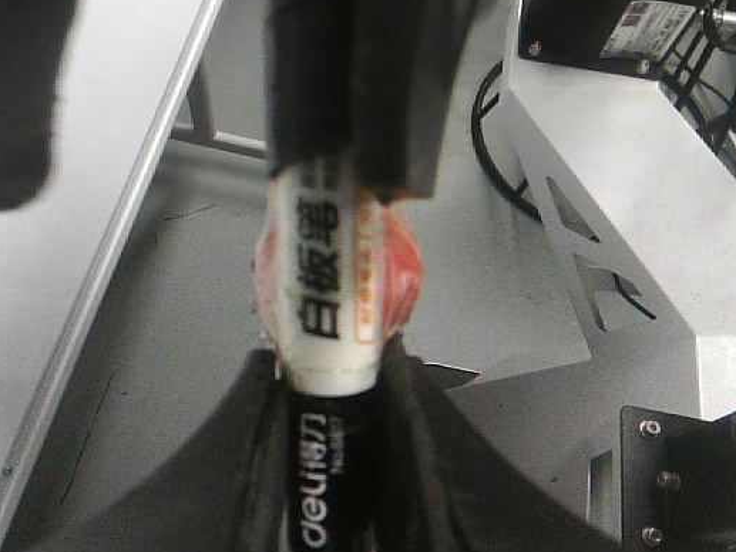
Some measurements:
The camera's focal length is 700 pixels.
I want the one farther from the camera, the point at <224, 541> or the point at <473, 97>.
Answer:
The point at <473, 97>.
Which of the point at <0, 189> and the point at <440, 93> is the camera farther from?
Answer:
The point at <0, 189>.
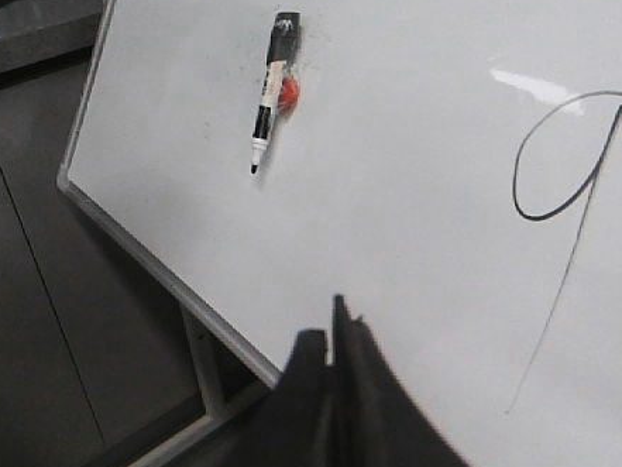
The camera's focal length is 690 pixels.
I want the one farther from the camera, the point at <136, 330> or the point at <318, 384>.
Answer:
The point at <136, 330>.
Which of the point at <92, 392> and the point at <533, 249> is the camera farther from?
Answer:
The point at <92, 392>.
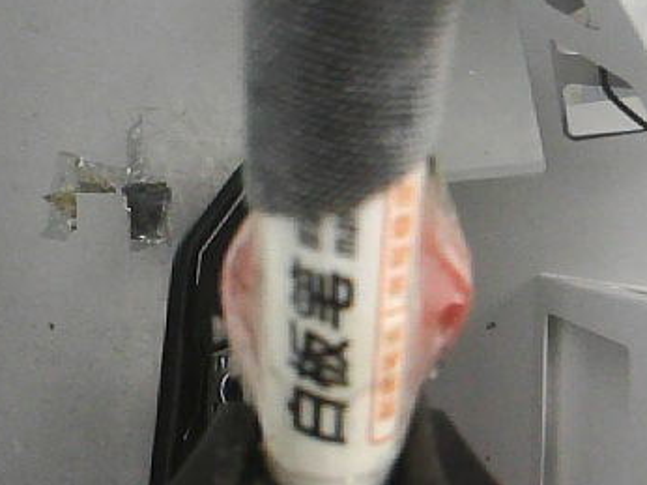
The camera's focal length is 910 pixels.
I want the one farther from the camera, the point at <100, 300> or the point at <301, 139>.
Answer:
The point at <100, 300>.
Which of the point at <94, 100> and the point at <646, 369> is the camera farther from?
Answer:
The point at <94, 100>.
